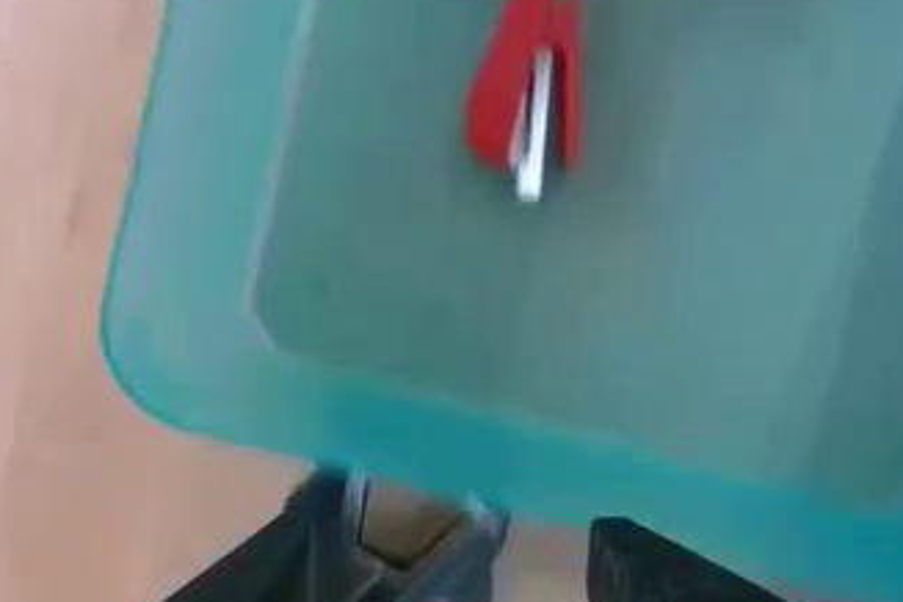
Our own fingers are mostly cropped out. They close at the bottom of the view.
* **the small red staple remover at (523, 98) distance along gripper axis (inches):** 4.3
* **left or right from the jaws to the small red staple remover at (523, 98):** right
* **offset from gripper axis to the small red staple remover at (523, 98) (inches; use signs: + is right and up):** [0.9, 2.2]
